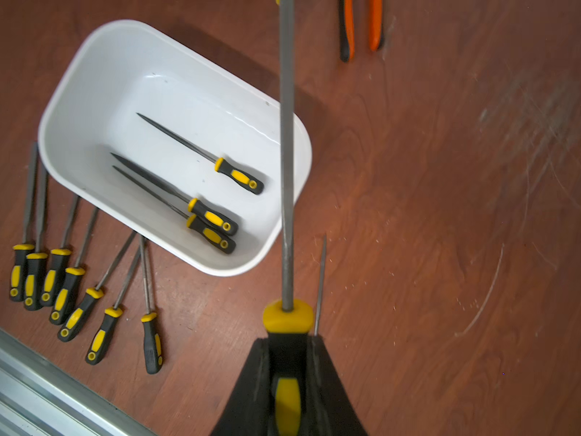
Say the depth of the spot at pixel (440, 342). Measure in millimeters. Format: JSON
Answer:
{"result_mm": 294}
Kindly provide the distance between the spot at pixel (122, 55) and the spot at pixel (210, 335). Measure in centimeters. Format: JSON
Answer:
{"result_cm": 30.2}
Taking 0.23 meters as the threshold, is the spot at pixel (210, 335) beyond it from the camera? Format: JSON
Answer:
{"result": true}
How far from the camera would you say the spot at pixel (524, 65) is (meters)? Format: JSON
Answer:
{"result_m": 0.298}
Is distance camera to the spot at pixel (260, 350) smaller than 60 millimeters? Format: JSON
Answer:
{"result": false}
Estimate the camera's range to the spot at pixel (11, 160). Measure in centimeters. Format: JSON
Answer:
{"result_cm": 29.1}
